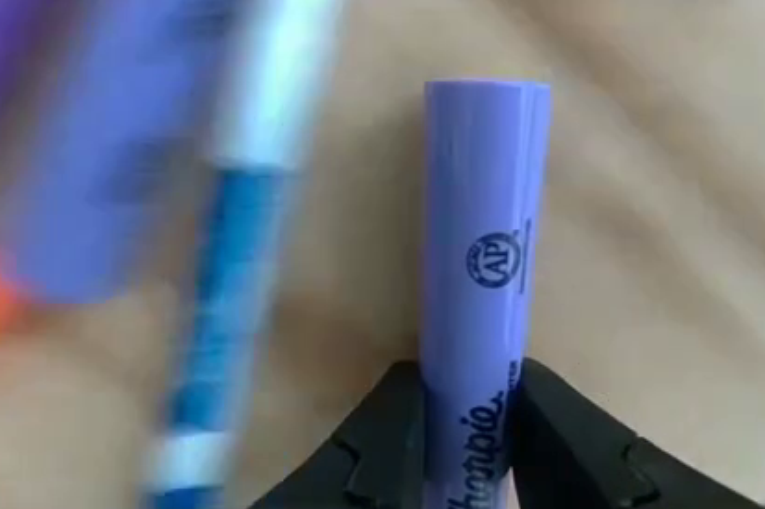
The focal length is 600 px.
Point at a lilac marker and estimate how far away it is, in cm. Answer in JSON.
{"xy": [486, 115], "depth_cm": 7.8}
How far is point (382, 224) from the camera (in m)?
0.103
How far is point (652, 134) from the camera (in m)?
0.098
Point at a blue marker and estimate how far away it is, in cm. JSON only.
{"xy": [284, 41], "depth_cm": 9.3}
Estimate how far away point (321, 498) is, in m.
0.061
